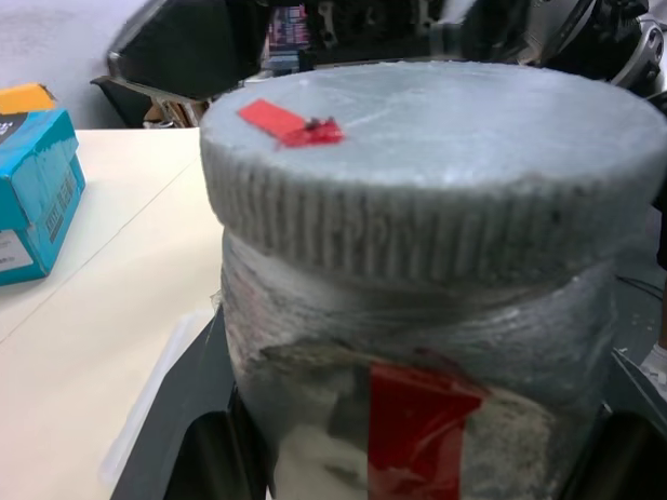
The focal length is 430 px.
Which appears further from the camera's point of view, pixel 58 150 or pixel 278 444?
pixel 58 150

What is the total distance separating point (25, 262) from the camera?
34.0 centimetres

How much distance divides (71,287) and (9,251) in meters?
0.053

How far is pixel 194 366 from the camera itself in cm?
6.7

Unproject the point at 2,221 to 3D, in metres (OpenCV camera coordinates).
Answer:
(-0.249, -0.021, 0.316)

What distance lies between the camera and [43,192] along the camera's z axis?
0.366 m

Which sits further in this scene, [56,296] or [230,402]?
[56,296]

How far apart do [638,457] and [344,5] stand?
143 mm

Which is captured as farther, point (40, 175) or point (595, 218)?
point (40, 175)

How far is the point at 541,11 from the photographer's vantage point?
21.2cm

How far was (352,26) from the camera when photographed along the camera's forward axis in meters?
0.142

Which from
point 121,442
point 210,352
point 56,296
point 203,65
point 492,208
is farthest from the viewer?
point 56,296

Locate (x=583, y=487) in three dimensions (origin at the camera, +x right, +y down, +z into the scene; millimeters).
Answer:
(38, 36, 63)

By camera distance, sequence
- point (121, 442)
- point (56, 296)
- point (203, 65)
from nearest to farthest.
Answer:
point (203, 65)
point (121, 442)
point (56, 296)

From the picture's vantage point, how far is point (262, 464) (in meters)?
0.066

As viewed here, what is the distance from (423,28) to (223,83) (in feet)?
0.204

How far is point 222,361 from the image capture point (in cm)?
6.7

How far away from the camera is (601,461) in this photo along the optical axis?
62 mm

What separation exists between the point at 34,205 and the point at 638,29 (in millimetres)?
437

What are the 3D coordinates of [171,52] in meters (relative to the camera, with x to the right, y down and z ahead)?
(-0.042, -0.051, 0.109)

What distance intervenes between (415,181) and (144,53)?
9.0 centimetres

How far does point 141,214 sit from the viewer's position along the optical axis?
1.471ft

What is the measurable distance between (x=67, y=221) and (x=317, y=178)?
0.464 meters
